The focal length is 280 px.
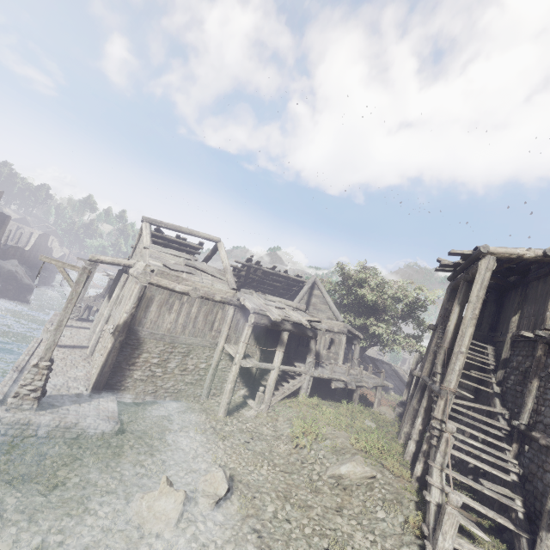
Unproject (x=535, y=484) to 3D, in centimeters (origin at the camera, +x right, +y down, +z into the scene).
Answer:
(675, 542, 712)

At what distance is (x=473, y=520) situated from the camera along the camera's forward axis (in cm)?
820

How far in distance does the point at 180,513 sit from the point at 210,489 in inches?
39.2

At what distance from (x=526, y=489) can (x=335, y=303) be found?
2418cm

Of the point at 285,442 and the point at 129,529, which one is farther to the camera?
the point at 285,442

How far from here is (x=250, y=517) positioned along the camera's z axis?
7348 mm

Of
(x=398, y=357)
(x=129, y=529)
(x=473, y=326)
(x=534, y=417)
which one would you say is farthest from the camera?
(x=398, y=357)

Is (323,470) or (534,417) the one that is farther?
(323,470)

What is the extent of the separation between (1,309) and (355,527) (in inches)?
1196

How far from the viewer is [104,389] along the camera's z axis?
39.9 ft

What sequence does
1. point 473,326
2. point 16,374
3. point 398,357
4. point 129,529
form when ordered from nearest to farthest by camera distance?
1. point 129,529
2. point 473,326
3. point 16,374
4. point 398,357

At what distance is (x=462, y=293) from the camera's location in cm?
1205

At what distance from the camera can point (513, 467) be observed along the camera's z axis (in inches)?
313

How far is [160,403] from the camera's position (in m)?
13.6

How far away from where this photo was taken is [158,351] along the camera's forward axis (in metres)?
13.4

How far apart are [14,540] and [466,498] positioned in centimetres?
1059

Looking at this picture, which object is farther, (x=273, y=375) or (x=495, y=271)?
(x=273, y=375)

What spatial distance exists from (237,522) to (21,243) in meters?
81.4

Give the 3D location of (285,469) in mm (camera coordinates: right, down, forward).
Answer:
(384, 6956, 9828)

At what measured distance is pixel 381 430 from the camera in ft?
48.6

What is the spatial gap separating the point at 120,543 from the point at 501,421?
38.5 feet

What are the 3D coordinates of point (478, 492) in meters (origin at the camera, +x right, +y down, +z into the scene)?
(7.26, 7.79, 9.83)

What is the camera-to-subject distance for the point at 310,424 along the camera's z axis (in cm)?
1198
